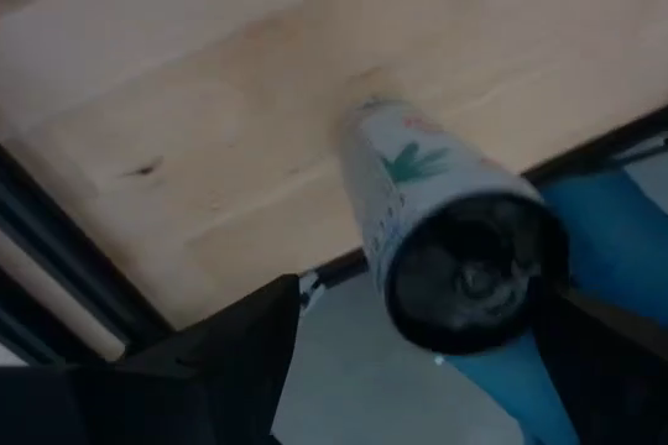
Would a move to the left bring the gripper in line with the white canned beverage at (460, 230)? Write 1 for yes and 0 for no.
0

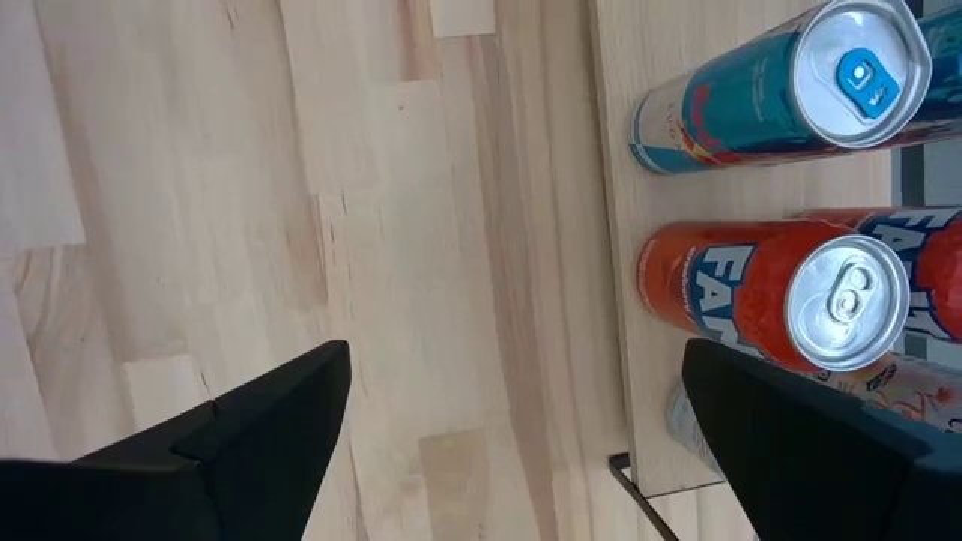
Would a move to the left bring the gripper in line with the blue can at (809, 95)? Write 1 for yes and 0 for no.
0

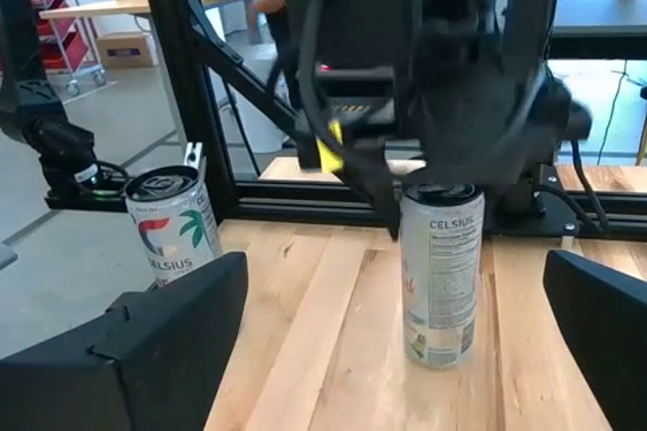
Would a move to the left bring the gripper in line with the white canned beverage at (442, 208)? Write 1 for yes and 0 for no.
0

